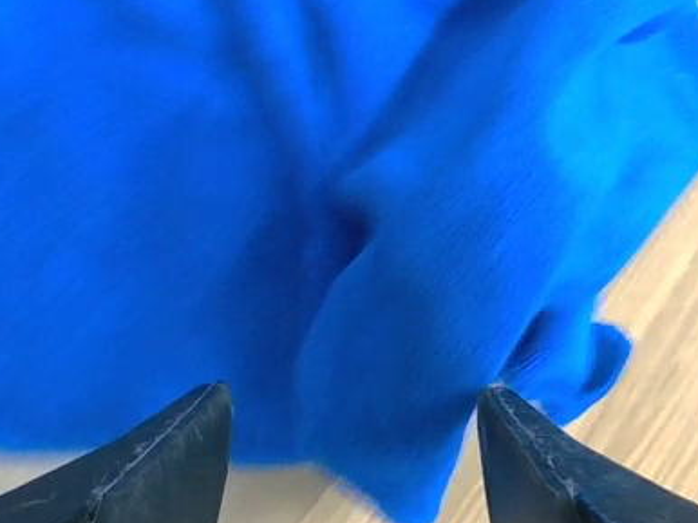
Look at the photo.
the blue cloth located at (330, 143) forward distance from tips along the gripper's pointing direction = 7.5 cm.
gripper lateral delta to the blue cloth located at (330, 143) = Left: 0.8 cm.
